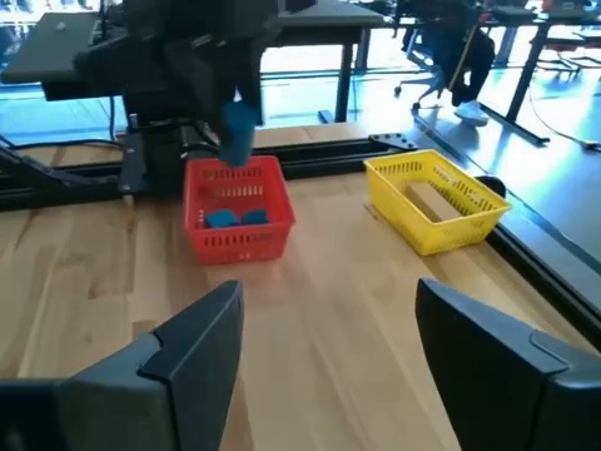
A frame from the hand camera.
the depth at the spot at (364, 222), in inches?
Looks like 20.2 in.
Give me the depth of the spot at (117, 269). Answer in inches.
Depth: 16.8 in.
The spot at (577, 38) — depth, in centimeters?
It's roughly 423.2 cm from the lens.
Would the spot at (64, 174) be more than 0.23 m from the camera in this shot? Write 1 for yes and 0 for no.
1
